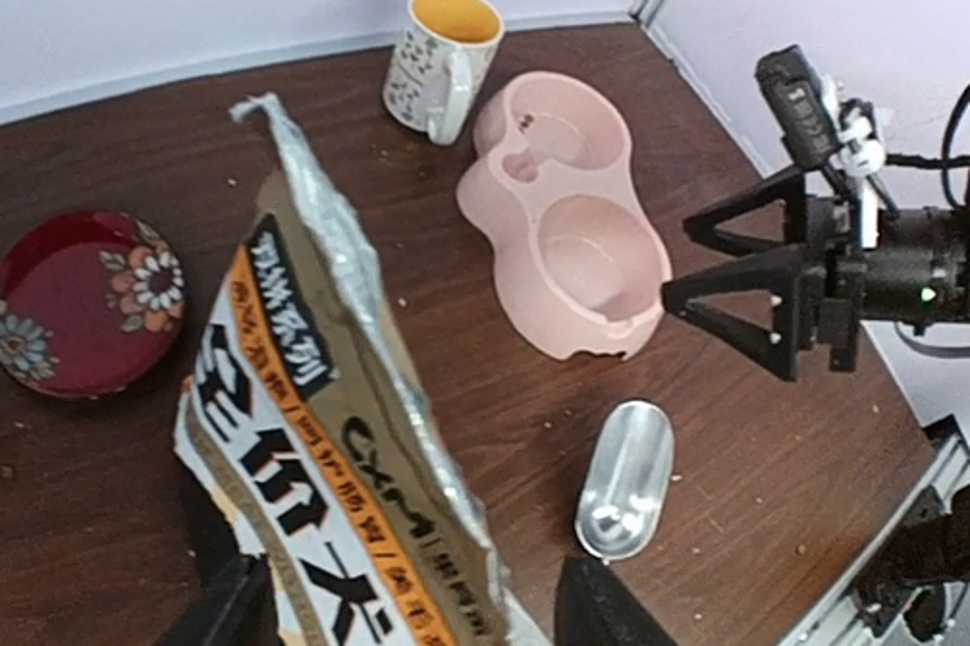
- Compute the lateral displacement of the red flowered saucer seen at [87, 301] from the center of the fingertips. Tell me briefly.
- 24.7 cm left, roughly.
- With 20 cm more along my pointing direction, would I still be short of the red flowered saucer seen at [87, 301]?
- Yep.
